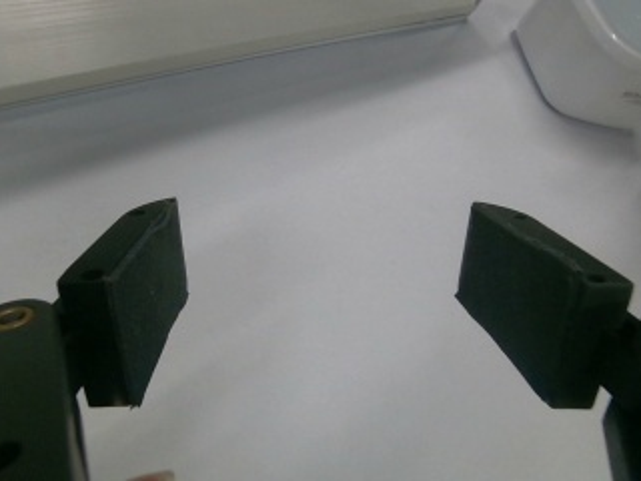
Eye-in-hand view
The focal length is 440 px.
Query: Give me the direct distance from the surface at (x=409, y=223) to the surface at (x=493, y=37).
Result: I get 24.0 cm.
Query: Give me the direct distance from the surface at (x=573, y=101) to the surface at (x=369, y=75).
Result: I get 17.2 cm.
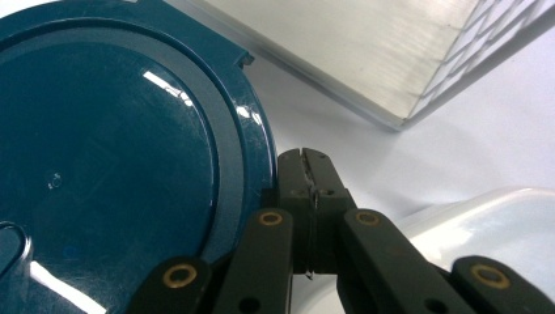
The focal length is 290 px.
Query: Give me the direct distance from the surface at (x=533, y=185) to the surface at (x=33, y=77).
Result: I get 24.0 cm.
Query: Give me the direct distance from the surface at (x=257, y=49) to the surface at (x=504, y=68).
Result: I get 15.7 cm.
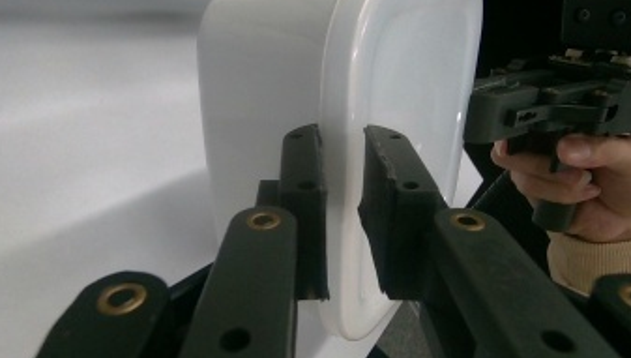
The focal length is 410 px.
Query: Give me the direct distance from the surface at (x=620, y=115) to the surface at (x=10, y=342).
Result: I get 28.6 cm.
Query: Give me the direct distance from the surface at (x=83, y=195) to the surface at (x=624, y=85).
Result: I get 26.6 cm.
